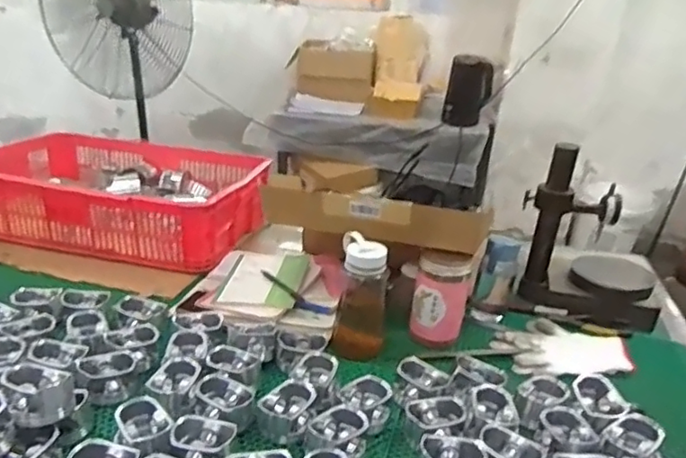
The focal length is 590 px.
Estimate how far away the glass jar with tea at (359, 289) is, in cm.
92.7
